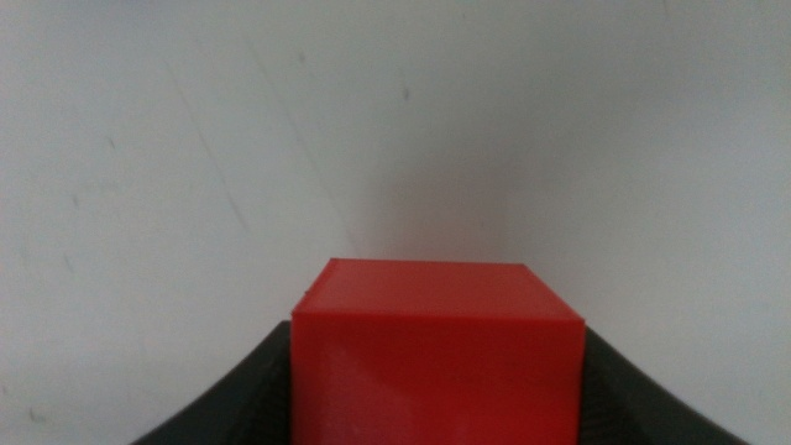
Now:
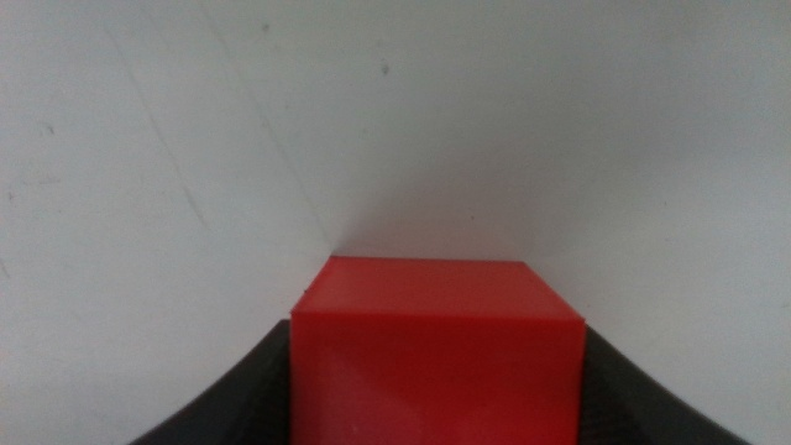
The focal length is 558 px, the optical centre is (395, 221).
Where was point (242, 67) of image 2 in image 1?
[279, 89]
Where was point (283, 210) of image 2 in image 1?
[312, 215]
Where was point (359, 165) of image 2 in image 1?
[379, 175]
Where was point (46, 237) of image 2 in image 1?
[106, 237]
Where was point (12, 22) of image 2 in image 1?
[79, 49]
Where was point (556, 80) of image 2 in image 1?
[556, 102]
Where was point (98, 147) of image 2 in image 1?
[152, 159]
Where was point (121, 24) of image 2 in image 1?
[174, 51]
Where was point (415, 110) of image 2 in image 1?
[430, 127]
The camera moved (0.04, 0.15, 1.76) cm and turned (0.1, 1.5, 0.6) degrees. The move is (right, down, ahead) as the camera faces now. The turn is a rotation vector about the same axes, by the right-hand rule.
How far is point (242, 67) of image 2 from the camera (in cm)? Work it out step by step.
Match in image 1: (279, 89)
Lens distortion: small
Corrected for the turn = (279, 89) rotated by (-0.1, -1.5, -0.6) degrees = (262, 91)
Shift in y = 91 - 67 = 24 px
Pixels from centre = 91 - 221 = -130 px
Depth = (focal length * move down - pixels from centre * move ahead) / shift = (558 * 0.15 - (-130) * 1.76) / 24 = (83.7 - (-228.8)) / 24 = 312.5 / 24 = 13.0 cm
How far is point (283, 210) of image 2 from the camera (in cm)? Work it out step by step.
Match in image 1: (312, 215)
Lens distortion: small
Corrected for the turn = (312, 215) rotated by (-0.1, -1.5, -0.6) degrees = (297, 217)
Shift in x = 297 - 283 = 14 px
Pixels from centre = 297 - 395 = -98 px
Depth = (focal length * move right - pixels from centre * move ahead) / shift = (558 * 0.04 - (-98) * 1.76) / 14 = (22.32 - (-172.48)) / 14 = 194.8 / 14 = 13.9 cm
